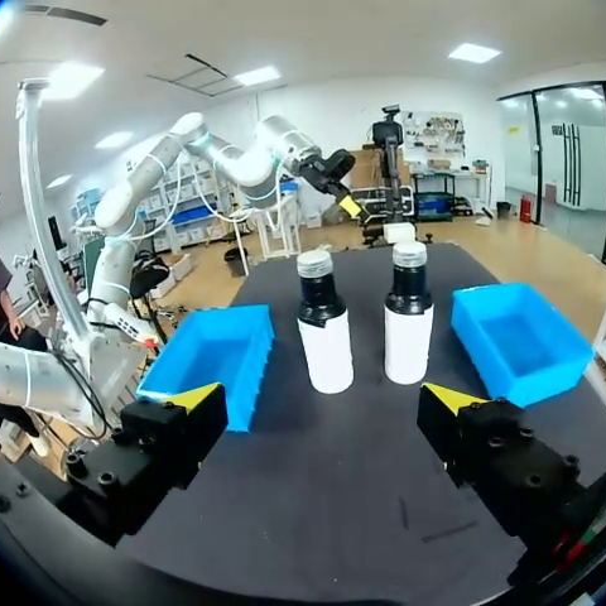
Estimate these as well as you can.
The bottle near 321,312 — how wide is it in reality?

Around 59 mm

How far does the camera sit from the bottle near 321,312?

Around 309 mm

